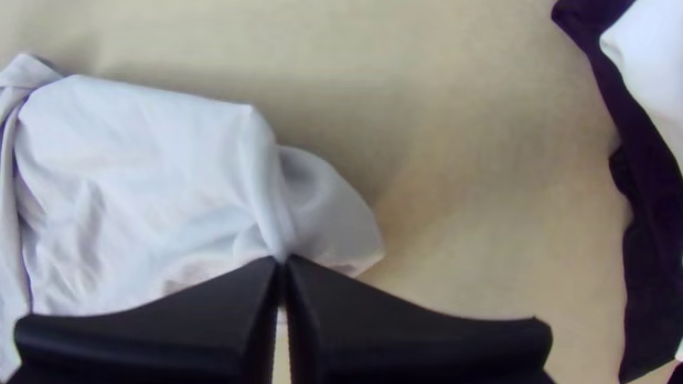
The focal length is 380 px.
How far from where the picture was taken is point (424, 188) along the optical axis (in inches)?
8.69

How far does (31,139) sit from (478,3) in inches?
13.88

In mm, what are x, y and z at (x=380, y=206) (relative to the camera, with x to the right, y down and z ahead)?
(23, 9, 227)

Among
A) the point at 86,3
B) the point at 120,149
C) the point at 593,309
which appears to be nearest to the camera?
the point at 593,309

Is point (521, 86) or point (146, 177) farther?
point (146, 177)

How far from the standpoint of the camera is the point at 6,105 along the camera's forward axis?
0.759ft

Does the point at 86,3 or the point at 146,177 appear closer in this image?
the point at 146,177

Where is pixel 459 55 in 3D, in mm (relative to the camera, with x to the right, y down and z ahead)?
(74, -80, 212)

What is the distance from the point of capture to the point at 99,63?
27.3 centimetres

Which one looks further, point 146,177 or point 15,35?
point 15,35

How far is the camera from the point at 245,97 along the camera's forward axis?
9.56 inches

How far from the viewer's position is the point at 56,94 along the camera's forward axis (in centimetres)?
22.1

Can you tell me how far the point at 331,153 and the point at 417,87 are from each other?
6.6 cm

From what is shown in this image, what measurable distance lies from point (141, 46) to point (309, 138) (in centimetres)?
16.7

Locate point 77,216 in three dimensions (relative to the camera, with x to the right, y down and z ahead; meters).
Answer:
(-0.203, 0.023, 0.243)

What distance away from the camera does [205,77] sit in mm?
249

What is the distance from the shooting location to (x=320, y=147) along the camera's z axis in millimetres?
233

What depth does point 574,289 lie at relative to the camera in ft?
0.66

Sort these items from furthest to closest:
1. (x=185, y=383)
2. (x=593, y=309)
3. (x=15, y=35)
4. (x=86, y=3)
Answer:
(x=15, y=35) > (x=86, y=3) > (x=593, y=309) > (x=185, y=383)

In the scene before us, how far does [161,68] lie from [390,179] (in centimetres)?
19.0

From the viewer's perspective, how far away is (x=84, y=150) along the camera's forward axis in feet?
0.74

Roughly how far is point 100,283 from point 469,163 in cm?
28.0

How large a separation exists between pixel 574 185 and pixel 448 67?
0.11m
